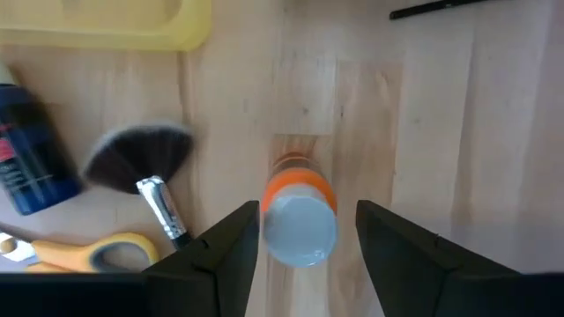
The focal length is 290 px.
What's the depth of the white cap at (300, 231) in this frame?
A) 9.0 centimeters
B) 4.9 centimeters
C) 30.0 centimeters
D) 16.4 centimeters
A
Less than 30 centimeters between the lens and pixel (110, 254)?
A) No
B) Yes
B
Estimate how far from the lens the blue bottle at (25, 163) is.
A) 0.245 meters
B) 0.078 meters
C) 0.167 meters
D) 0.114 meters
C
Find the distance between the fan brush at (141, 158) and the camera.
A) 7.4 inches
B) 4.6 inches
A
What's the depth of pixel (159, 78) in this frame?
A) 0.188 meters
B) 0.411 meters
A
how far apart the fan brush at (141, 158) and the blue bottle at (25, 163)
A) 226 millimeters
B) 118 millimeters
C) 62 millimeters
C
